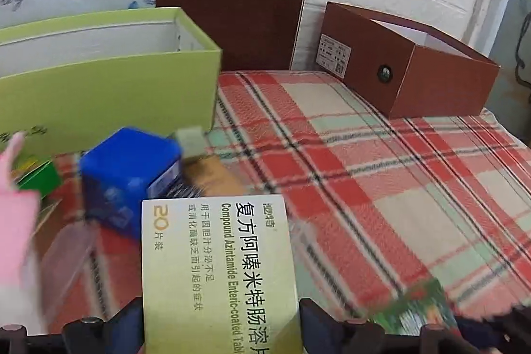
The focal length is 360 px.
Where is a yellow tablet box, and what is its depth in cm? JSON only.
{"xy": [218, 277], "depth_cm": 13.7}
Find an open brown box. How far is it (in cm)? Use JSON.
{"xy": [410, 61], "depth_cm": 35.5}
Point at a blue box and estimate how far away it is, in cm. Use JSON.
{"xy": [129, 177], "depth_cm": 21.3}
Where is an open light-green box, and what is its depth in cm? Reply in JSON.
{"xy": [74, 85], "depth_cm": 25.3}
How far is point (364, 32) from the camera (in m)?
0.405
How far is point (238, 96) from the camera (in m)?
0.402
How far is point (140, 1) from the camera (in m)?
0.359
